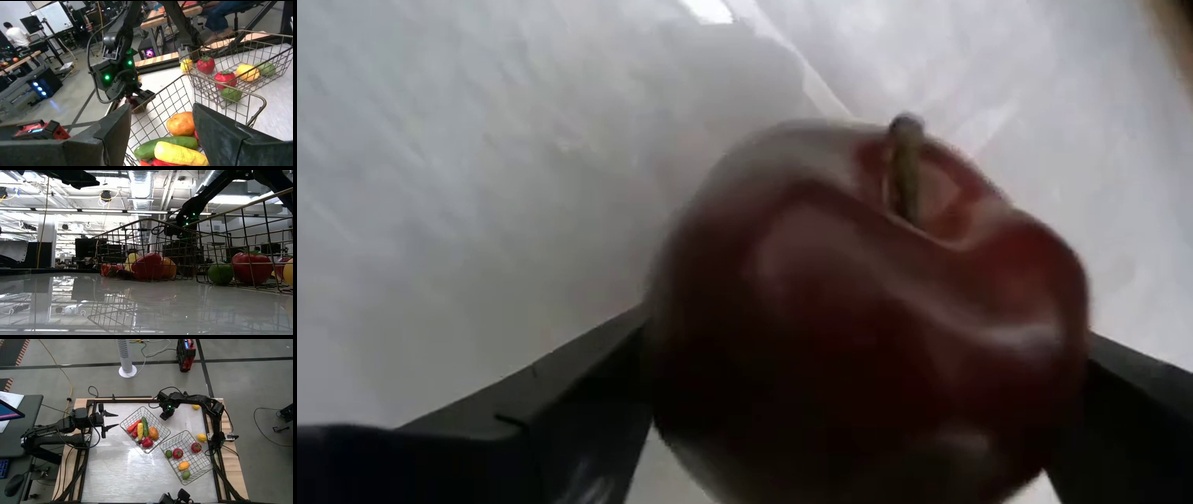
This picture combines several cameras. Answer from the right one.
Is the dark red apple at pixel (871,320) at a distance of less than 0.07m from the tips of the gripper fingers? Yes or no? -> Yes
